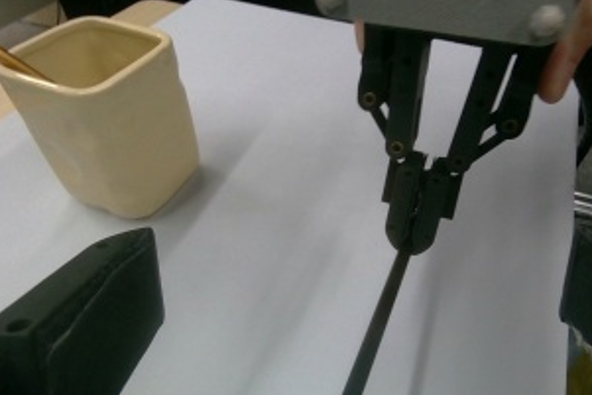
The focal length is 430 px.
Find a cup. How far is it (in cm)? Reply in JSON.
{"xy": [105, 116], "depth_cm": 24.4}
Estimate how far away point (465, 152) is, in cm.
17.1
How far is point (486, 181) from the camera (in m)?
0.35
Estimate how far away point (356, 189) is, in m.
0.34
